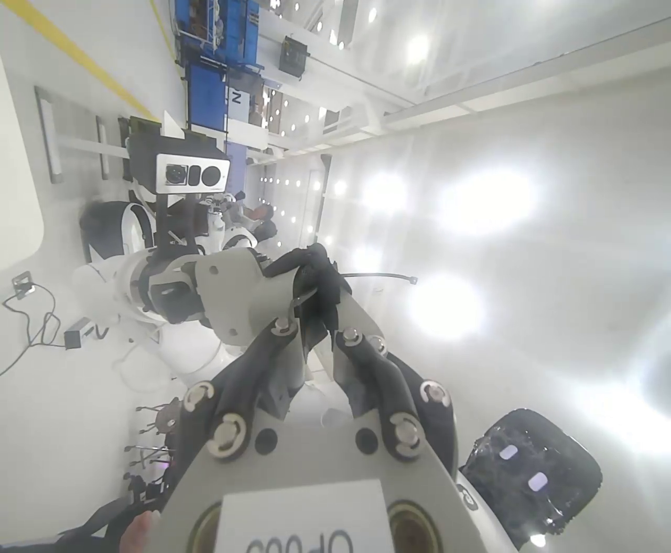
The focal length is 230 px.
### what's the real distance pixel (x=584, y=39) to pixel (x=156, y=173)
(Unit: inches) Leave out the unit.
203.7

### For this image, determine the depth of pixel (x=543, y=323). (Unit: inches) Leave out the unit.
104.7

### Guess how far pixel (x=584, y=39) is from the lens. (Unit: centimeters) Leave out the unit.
289.0

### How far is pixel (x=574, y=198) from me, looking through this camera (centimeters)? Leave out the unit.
255.3

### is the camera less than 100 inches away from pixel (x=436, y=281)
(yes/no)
no

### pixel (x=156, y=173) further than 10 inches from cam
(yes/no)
no

